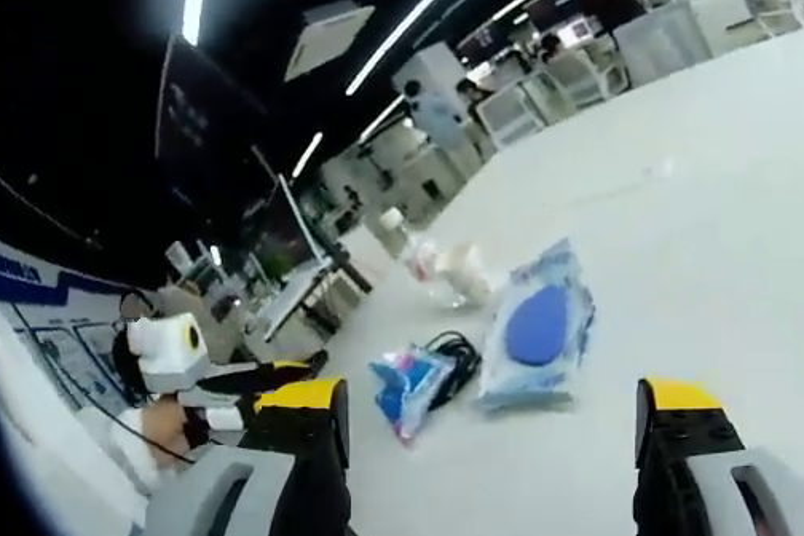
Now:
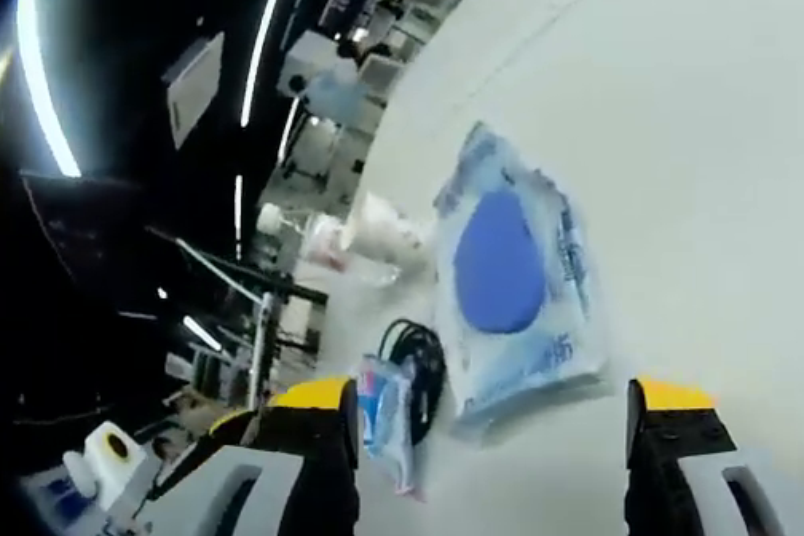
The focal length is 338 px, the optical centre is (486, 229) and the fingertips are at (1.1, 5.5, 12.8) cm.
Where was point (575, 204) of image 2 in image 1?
[597, 315]
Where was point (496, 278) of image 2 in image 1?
[536, 334]
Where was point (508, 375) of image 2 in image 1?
[518, 385]
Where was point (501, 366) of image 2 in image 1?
[516, 380]
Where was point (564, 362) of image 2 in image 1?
[557, 385]
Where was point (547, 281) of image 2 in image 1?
[564, 346]
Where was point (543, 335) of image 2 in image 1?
[549, 371]
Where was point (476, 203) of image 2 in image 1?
[541, 287]
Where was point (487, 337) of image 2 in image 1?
[514, 363]
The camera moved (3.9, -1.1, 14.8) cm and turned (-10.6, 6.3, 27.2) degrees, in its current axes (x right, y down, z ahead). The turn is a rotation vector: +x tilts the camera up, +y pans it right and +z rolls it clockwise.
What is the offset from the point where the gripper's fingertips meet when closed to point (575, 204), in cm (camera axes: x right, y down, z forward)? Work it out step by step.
In image 1: (597, 315)
Lens distortion: small
With the camera's turn undone = (597, 315) rotated by (10.6, -6.3, -27.2) degrees = (568, 203)
Parallax in x = 568 − 575 = -7 px, too small to triangulate
Depth by eye ≈ 18.6 cm
Right of the camera = (x − centre x) × depth / focal length = (575 − 486) × 18.6 / 338 = 4.9 cm
Down from the camera = (y − centre y) × depth / focal length = (204 − 229) × 18.6 / 338 = -1.4 cm
Offset = (right, down, depth) − fingertips = (4.9, -1.4, 18.6) − (1.1, 5.5, 12.8) = (3.8, -6.9, 5.8) cm
Between the fingers? no
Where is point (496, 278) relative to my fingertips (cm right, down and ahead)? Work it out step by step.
In image 1: (536, 334)
Lens distortion: too large to triangulate
Depth by eye ≈ 21.4 cm
Right of the camera = (x − centre x) × depth / focal length = (496 − 486) × 21.4 / 338 = 0.6 cm
Down from the camera = (y − centre y) × depth / focal length = (278 − 229) × 21.4 / 338 = 3.1 cm
Offset = (right, down, depth) − fingertips = (0.6, 3.1, 21.4) − (1.1, 5.5, 12.8) = (-0.5, -2.4, 8.6) cm
Between the fingers? no
